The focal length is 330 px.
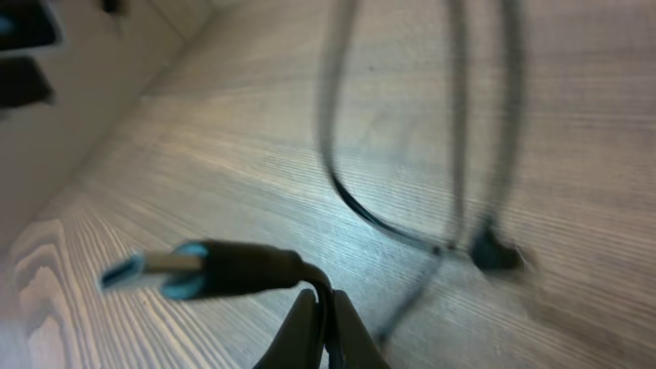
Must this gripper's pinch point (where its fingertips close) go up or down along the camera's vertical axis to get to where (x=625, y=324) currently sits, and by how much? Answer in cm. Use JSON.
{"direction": "down", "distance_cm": 2.3}

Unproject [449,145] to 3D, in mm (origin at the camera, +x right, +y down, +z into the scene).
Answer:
(87, -27, 232)

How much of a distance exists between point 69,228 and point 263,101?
1.210ft

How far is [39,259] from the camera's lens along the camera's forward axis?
1.617 ft

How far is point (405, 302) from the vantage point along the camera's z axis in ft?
0.614

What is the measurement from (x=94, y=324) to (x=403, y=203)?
0.327 meters

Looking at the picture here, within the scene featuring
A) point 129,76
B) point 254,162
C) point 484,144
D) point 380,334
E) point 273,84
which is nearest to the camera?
point 380,334

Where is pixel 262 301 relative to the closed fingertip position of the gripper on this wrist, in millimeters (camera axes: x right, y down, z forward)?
(-44, 50, 143)

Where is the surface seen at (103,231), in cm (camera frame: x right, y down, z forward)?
(-29.2, 6.2, 43.4)

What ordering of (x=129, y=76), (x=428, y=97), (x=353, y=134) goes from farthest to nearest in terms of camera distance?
(x=129, y=76), (x=353, y=134), (x=428, y=97)

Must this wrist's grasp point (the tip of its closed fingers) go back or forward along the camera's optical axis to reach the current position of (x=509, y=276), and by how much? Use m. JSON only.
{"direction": "forward", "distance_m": 0.073}

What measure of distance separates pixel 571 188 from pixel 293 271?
0.170 m

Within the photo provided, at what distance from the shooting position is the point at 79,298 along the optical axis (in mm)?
371

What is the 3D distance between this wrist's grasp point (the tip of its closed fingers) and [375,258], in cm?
12.3

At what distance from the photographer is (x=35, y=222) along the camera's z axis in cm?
59.6

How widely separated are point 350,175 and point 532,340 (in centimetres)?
15.7

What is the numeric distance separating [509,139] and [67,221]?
61.5 cm

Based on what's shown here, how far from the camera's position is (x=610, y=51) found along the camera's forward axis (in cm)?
20.9

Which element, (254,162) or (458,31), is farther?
(254,162)

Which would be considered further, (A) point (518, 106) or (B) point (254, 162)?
(B) point (254, 162)

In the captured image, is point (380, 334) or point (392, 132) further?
point (392, 132)

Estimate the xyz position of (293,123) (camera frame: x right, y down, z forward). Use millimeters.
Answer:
(-32, -63, 346)

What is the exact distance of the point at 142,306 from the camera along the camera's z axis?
11.97 inches

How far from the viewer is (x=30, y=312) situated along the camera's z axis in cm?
41.4

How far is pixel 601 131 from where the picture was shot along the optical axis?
18.4 cm

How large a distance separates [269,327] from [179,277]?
18.1 cm

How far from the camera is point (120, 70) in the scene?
2.194 feet
